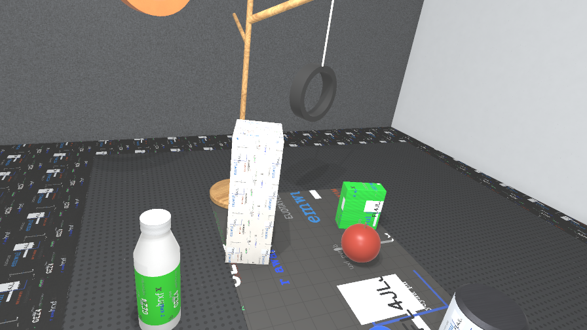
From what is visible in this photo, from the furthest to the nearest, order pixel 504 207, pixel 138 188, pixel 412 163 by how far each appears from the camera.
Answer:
1. pixel 412 163
2. pixel 504 207
3. pixel 138 188

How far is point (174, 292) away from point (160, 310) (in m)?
0.02

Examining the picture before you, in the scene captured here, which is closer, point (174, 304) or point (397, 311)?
point (174, 304)

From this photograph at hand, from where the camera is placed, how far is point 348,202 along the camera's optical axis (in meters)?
0.61

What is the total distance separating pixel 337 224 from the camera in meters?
0.64

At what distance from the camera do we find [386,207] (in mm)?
730

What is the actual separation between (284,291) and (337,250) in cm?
13.5

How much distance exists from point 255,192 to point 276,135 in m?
0.08

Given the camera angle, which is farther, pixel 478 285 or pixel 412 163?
pixel 412 163

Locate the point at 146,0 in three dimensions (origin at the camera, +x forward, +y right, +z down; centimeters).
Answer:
(43.0, -18.5, -20.6)

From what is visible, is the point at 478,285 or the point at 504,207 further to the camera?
the point at 504,207

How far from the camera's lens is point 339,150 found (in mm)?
997

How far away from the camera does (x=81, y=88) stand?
2.21 metres

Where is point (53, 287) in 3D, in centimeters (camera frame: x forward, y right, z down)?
(123.0, -86.4, 44.0)

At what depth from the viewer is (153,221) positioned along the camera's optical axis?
13.60 inches

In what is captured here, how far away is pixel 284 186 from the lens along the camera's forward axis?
753 mm

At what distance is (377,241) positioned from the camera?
530mm

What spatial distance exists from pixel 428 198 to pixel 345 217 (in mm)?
276

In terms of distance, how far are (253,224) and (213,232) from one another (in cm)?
12.5

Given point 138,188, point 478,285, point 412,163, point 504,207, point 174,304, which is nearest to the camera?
point 478,285

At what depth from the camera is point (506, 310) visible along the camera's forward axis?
32.8cm

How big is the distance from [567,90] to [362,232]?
2.45m

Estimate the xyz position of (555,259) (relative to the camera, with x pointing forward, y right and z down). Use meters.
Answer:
(0.634, 0.486, 0.176)
